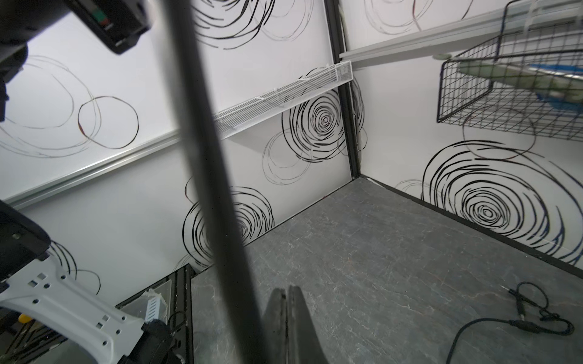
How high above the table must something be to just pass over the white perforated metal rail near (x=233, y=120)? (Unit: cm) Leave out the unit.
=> 39
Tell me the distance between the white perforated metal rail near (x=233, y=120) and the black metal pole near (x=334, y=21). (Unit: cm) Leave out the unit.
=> 44
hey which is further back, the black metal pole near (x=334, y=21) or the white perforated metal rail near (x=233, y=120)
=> black metal pole
